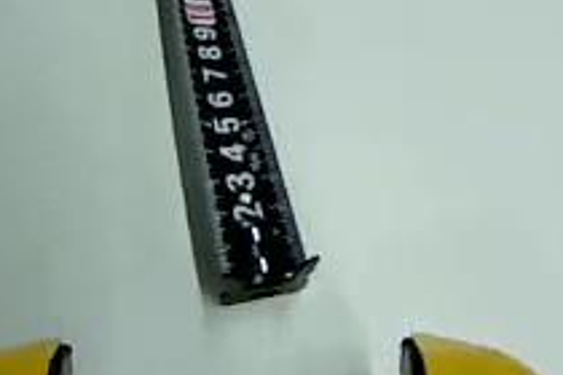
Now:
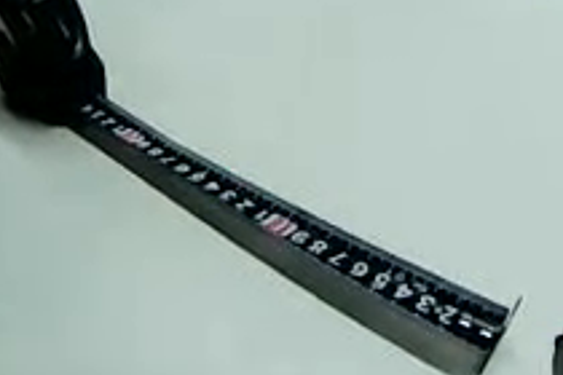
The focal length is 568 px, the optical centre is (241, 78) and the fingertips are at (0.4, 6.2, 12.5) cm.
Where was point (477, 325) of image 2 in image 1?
[260, 247]
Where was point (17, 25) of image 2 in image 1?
out of view
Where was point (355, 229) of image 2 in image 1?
[261, 67]
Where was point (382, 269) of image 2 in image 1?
[239, 114]
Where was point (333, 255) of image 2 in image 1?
[211, 69]
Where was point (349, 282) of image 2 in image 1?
[196, 103]
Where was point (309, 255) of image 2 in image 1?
[189, 55]
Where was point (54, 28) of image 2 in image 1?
out of view
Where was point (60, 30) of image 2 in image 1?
out of view
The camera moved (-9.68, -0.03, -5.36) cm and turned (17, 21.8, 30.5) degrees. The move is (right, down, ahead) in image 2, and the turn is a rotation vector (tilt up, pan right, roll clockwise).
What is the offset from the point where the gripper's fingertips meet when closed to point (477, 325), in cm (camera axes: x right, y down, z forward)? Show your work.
In image 1: (260, 247)
Lens distortion: too large to triangulate
Estimated depth ≈ 17.9 cm
Right of the camera ≈ 8.5 cm
Down from the camera ≈ 9.0 cm
From the fingertips = (right, down, depth) - fingertips = (8.5, 9.0, 17.9) - (0.4, 6.2, 12.5) = (8.1, 2.8, 5.4) cm
Would closing now pinch that exact spot? no
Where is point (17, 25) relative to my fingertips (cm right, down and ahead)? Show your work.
In image 1: out of view, so can't triangulate
Estimated depth ≈ 29.3 cm
Right of the camera ≈ -12.3 cm
Down from the camera ≈ -2.9 cm
From the fingertips = (right, down, depth) - fingertips = (-12.3, -2.9, 29.3) - (0.4, 6.2, 12.5) = (-12.7, -9.1, 16.8) cm
Would closing now pinch that exact spot? no
